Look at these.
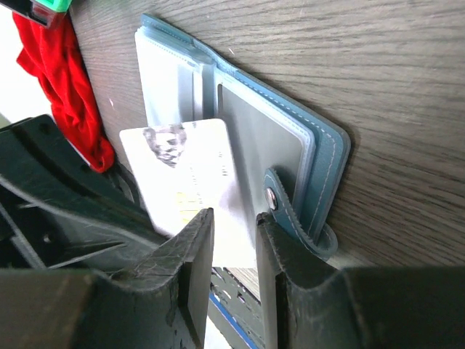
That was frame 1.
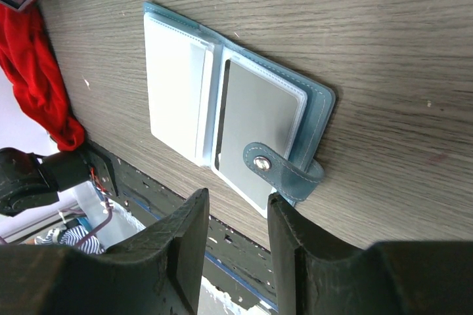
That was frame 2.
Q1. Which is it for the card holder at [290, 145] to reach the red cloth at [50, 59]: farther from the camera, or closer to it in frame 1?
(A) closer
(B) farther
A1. B

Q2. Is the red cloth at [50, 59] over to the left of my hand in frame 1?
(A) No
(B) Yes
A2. B

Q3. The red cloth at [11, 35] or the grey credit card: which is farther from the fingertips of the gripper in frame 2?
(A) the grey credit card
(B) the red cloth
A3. B

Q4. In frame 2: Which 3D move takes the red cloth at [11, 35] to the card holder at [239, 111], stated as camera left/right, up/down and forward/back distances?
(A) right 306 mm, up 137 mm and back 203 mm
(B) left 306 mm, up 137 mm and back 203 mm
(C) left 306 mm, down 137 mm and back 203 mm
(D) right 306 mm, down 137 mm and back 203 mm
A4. D

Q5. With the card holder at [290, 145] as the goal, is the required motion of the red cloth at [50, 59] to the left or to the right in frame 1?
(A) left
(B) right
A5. B

